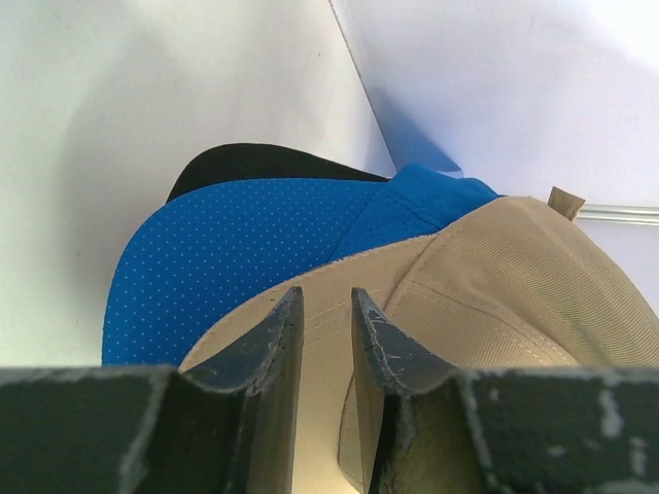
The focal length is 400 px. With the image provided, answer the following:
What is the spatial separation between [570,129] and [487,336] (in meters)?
0.621

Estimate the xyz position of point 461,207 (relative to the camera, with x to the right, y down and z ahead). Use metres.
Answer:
(0.068, -0.021, 0.209)

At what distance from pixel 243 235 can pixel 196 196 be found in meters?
0.030

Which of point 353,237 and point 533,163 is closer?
point 353,237

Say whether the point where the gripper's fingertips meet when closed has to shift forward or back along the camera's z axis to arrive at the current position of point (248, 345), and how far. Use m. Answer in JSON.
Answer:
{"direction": "back", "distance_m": 0.058}

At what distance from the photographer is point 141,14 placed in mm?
238

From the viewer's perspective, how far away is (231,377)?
0.070m

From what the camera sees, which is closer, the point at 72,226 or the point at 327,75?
the point at 72,226

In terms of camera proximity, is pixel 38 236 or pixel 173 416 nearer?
pixel 173 416

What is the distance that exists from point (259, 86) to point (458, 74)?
1.156 feet

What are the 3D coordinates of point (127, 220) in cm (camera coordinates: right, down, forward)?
(-12.4, -1.6, 24.1)

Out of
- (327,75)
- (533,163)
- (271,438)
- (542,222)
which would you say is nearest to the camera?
(271,438)

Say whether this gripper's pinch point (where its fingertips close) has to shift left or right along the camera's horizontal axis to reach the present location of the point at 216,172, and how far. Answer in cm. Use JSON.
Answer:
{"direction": "left", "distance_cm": 5.9}

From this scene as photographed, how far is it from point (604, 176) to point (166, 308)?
846mm

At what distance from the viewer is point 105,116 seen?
0.728ft

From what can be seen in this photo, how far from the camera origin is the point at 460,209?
20.8 cm

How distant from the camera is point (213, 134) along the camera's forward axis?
30.7 centimetres

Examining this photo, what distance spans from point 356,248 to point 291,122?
0.267m

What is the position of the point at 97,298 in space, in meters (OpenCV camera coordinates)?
(-0.134, 0.029, 0.227)

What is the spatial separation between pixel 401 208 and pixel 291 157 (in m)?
0.075

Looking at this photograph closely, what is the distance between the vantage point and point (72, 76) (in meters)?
0.203

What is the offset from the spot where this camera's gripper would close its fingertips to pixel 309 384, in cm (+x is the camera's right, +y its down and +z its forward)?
(-0.7, 3.5, 0.8)

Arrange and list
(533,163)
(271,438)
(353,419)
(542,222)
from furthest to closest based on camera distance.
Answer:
(533,163)
(542,222)
(353,419)
(271,438)

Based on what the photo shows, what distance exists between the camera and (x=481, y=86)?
0.597m

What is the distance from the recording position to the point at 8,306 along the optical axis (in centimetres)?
18.4

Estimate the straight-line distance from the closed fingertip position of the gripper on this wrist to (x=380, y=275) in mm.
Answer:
35

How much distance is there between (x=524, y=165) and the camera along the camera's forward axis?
77.8cm
